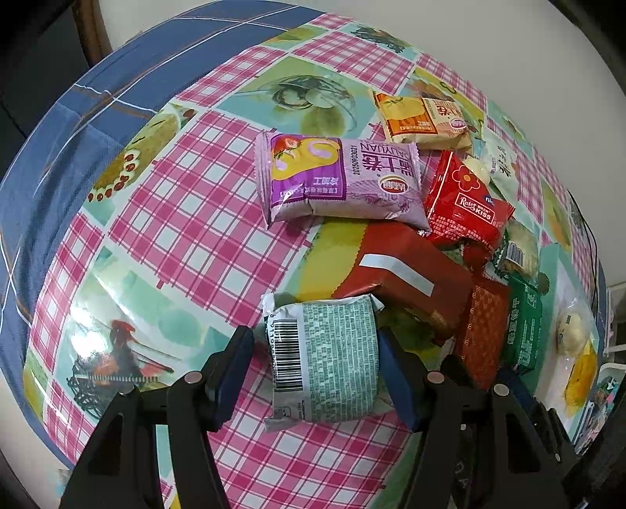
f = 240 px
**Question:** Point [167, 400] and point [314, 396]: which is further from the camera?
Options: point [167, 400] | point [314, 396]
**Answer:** point [314, 396]

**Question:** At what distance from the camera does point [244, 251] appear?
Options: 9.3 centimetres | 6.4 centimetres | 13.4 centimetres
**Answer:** 13.4 centimetres

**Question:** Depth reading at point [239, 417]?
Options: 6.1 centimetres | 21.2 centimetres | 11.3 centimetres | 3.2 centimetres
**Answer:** 11.3 centimetres

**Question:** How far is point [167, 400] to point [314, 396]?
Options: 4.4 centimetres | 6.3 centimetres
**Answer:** 6.3 centimetres

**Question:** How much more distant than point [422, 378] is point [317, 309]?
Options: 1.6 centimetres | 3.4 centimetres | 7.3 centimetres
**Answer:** 3.4 centimetres

